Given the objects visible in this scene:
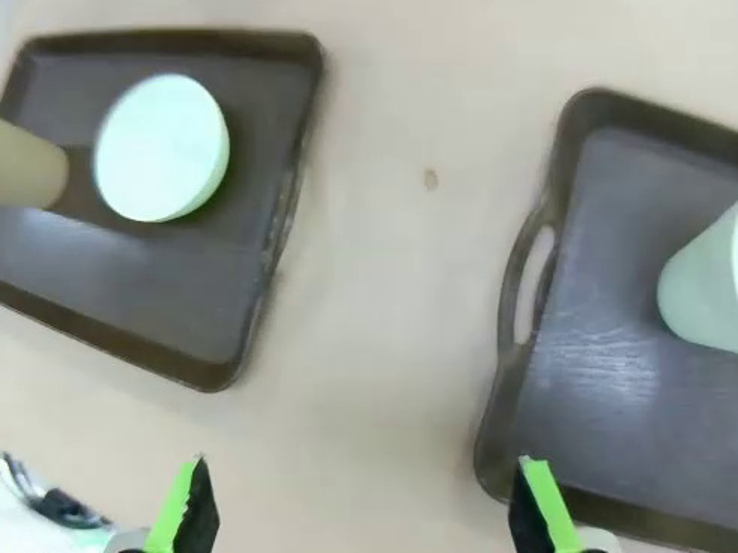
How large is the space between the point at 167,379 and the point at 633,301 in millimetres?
348

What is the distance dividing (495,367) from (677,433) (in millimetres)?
140

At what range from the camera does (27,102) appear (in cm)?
50.4

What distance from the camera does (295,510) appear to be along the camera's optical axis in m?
0.391

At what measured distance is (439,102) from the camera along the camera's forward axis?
0.393 meters

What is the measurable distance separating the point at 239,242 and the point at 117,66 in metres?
0.238

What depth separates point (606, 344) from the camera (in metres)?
0.344

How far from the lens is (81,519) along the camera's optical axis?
576mm

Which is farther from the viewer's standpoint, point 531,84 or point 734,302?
point 531,84

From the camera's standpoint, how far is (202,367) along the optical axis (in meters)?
0.412

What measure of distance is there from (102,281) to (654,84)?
484mm

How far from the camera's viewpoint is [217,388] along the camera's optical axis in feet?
1.267

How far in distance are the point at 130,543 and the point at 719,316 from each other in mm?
248

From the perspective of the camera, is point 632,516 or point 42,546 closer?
point 632,516

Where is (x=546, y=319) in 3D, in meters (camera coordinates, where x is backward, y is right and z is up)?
(-0.356, 0.120, -0.028)

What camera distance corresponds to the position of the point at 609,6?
0.367 metres

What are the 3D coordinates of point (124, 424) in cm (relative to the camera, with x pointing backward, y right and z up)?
(-43.7, -21.7, -12.8)

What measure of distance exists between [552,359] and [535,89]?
7.71 inches

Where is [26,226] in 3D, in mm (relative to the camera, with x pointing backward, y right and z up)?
(-483, -349, 58)

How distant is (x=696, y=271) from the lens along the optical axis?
246 millimetres

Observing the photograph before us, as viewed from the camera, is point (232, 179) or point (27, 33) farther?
point (27, 33)

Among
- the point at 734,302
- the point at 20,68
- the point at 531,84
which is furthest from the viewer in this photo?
the point at 20,68

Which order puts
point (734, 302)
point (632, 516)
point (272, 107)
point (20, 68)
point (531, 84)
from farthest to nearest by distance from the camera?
point (20, 68)
point (272, 107)
point (531, 84)
point (632, 516)
point (734, 302)
